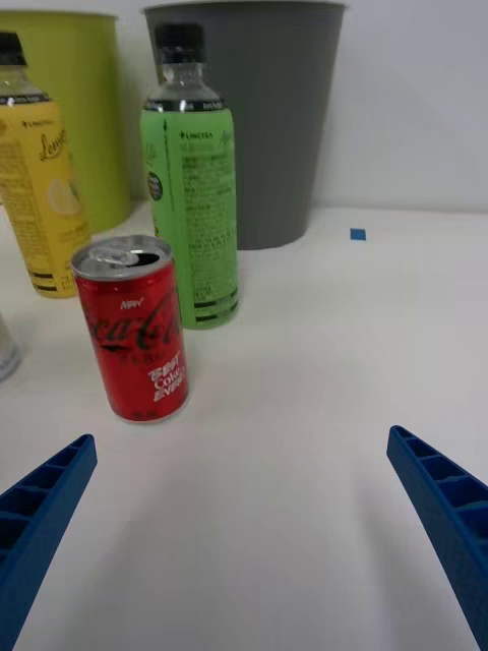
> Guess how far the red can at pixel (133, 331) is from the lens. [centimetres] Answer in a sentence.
The red can at pixel (133, 331) sits 20.7 centimetres from the camera.
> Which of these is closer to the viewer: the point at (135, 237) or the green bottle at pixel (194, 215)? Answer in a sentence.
Out of the point at (135, 237) and the green bottle at pixel (194, 215), closest to the camera is the point at (135, 237).
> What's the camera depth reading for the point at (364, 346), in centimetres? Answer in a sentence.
The point at (364, 346) lies at roughly 31.1 centimetres from the camera.
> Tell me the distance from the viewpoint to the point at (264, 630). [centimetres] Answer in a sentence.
Seen from the camera, the point at (264, 630) lies at a depth of 15.9 centimetres.
